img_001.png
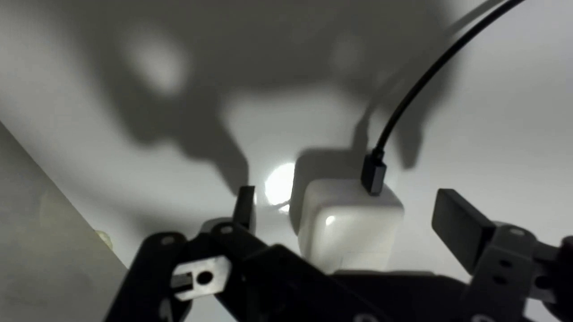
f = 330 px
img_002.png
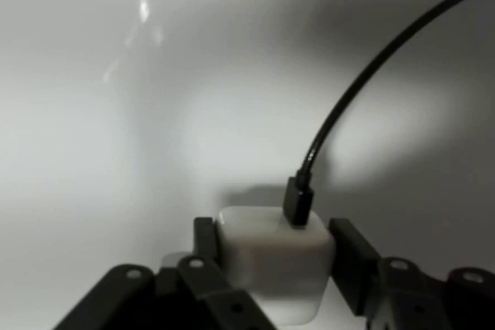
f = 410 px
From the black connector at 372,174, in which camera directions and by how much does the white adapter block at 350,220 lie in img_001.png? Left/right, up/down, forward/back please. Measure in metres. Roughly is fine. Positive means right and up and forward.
(-0.01, -0.02, -0.01)

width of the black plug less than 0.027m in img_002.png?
yes

